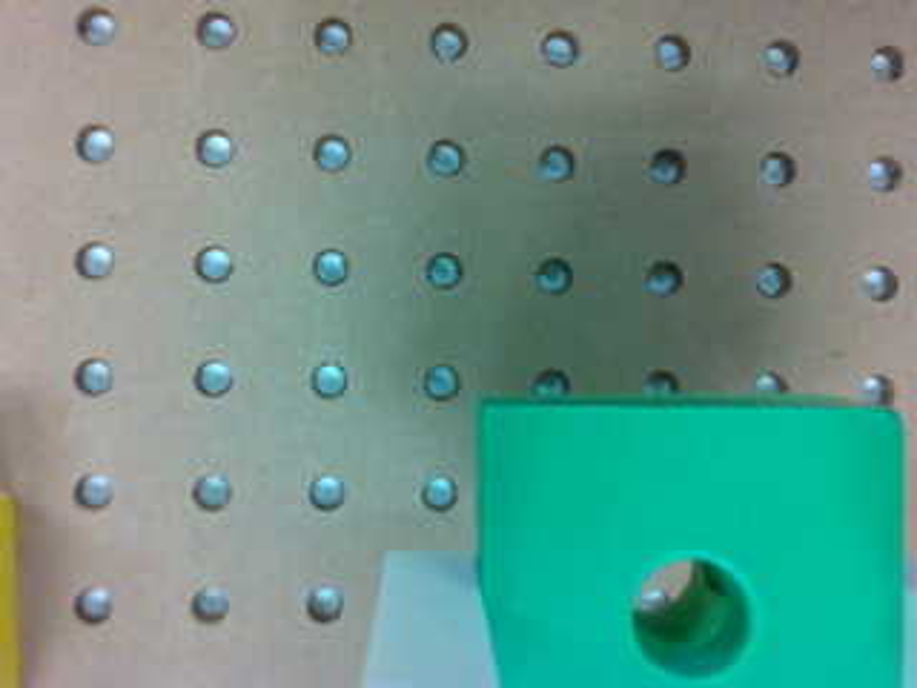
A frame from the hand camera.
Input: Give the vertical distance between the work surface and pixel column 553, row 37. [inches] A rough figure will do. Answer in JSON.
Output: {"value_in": 0}
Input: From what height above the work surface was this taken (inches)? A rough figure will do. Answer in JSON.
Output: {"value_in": 8}
